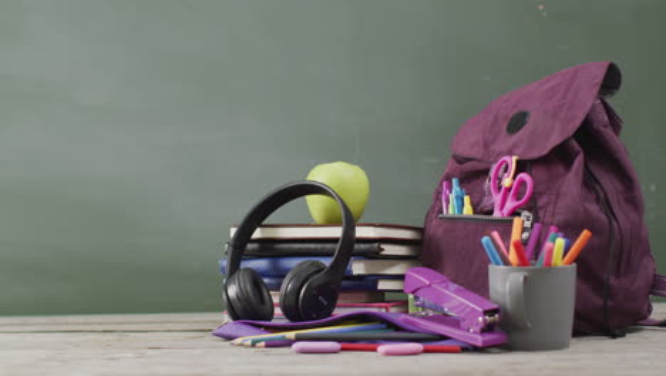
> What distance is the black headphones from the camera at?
112.0 cm
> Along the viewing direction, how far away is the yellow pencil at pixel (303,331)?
107.1 cm
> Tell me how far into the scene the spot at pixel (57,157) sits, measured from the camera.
156.9 cm
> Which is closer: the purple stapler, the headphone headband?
the purple stapler
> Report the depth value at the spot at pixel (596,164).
117.5 cm
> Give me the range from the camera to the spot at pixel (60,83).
157.8 cm
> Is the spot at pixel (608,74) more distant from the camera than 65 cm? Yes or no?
yes
